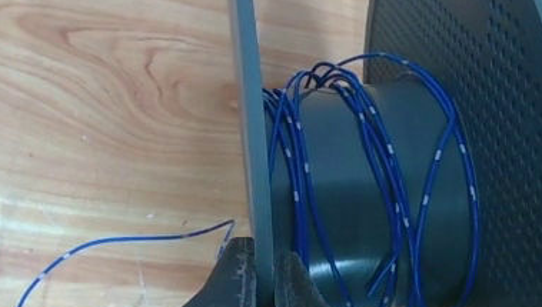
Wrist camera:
range to the point at (x=159, y=226) = 0.308 metres.
the point at (x=309, y=110) observed depth = 0.189 metres.
camera range to the point at (x=236, y=207) = 0.319 metres.
the point at (x=95, y=66) range from camera = 0.297 metres.
Euclidean the point at (x=425, y=163)–the point at (x=159, y=226) = 0.169 metres.
the point at (x=474, y=236) distance to camera = 0.166 metres.
est. distance the point at (x=474, y=236) to the point at (x=305, y=183) = 0.048 metres.
dist the point at (x=95, y=66) to the point at (x=236, y=207) = 0.099 metres.
